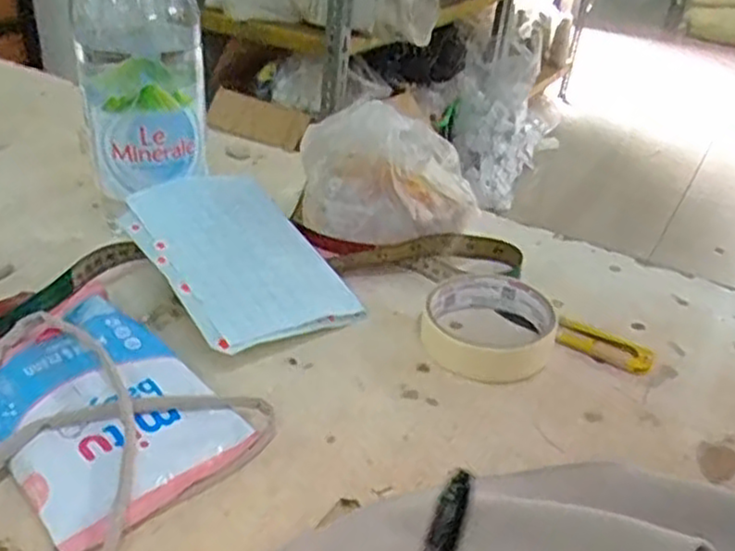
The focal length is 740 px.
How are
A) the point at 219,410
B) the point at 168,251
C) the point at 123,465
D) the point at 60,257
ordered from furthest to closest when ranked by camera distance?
the point at 60,257, the point at 168,251, the point at 219,410, the point at 123,465

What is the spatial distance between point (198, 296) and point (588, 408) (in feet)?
0.80

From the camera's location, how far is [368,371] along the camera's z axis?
17.67 inches

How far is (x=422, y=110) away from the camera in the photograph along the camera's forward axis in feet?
6.87

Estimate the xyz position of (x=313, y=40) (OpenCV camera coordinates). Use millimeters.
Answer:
(-123, -534, 1666)

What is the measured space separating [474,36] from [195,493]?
7.163 feet

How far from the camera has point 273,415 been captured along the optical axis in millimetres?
404

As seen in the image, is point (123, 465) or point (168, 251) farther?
point (168, 251)

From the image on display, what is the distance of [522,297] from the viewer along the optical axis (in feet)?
1.63

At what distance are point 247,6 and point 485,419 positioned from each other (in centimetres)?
150.5

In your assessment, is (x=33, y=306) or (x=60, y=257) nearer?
(x=33, y=306)

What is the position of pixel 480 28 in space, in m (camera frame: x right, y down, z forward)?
(0.355, -0.775, 2.304)

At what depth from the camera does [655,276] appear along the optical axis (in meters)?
0.56

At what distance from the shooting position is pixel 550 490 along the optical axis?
378 mm

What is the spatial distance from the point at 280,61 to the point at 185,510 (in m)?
1.52

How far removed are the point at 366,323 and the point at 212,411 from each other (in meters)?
0.13

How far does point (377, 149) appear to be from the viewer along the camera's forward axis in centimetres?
51.1

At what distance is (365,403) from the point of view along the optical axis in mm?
427

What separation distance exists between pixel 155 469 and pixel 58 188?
0.35m

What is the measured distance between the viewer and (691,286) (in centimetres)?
55.3

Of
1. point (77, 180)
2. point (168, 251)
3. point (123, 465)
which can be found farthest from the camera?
point (77, 180)

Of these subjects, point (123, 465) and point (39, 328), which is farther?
point (39, 328)

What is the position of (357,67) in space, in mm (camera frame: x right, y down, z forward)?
(-22, -476, 1686)
